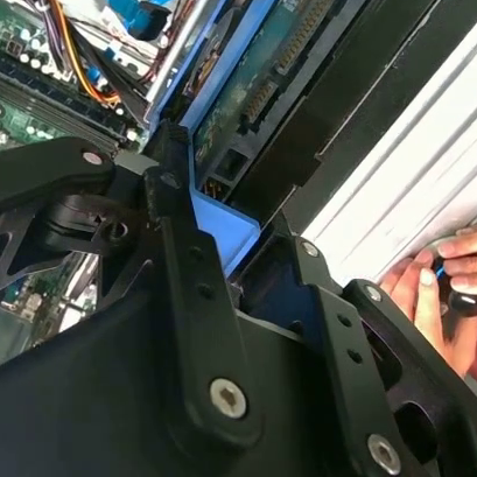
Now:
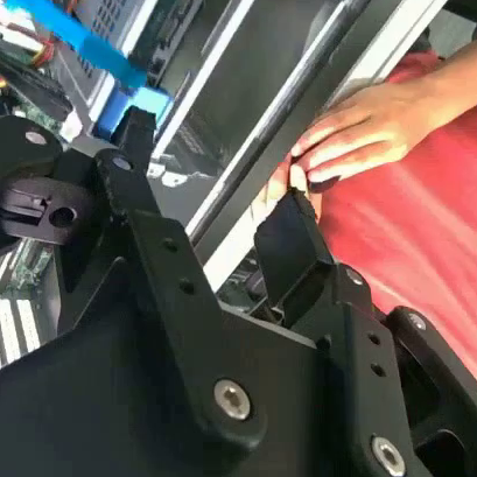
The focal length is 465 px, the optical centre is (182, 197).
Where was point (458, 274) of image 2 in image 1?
out of view
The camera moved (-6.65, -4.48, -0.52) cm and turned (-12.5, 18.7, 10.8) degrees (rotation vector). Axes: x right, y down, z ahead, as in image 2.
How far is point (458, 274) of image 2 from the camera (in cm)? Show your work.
In image 1: out of view, so can't triangulate
Depth by eye ≈ 60.7 cm
